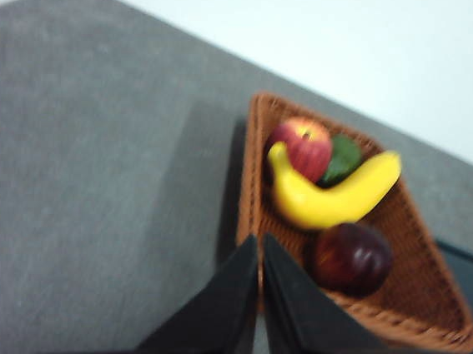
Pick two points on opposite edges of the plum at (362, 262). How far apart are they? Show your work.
True size ~ 6.3 cm
Edges: (313, 246), (389, 272)
Apparent size = sqrt((389 - 313)**2 + (272 - 246)**2) = 80 px
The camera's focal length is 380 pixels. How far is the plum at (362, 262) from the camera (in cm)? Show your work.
Distance from the camera = focal length * true size / apparent size = 380 * 6.3 / 80 = 29.9 cm
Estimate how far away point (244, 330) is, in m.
0.092
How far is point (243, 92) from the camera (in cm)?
60.5
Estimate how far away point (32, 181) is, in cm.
28.6
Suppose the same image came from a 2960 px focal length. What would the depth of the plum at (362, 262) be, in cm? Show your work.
Distance from the camera = focal length * true size / apparent size = 2960 * 6.3 / 80 = 233.1 cm
